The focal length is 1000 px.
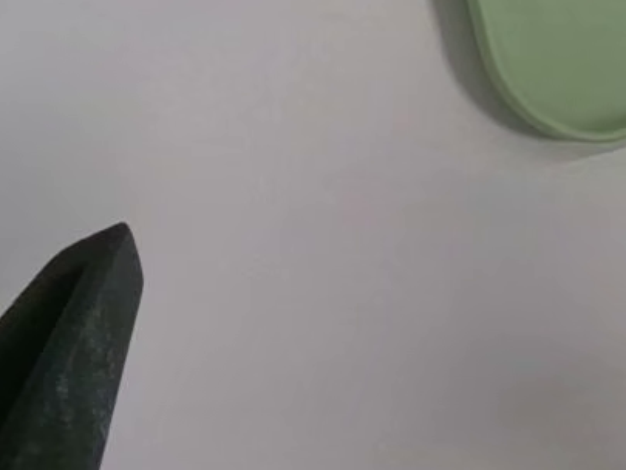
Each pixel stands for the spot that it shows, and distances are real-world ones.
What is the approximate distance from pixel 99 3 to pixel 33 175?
0.158 ft

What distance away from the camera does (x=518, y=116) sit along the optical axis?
29.3 centimetres

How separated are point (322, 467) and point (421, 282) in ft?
0.194

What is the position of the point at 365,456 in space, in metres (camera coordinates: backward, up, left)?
(-0.279, -0.063, -0.015)

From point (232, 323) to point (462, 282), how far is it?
0.067 metres

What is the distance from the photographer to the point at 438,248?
0.286m

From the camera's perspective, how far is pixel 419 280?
285 millimetres

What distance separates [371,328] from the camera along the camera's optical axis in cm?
28.1

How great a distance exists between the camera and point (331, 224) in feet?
0.921

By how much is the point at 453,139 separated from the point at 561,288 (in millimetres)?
55

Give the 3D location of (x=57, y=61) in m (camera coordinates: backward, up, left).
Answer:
(-0.270, 0.044, 0.064)

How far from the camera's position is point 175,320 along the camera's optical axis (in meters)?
0.271

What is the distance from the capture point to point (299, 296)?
278 millimetres

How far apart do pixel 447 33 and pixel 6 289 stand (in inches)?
5.49

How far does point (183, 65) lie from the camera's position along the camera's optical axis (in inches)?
10.85

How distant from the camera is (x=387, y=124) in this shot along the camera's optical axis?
28.5 cm

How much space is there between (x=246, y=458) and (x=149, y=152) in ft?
0.282

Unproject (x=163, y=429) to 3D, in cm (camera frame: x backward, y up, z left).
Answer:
(-26.9, -5.2, 3.9)
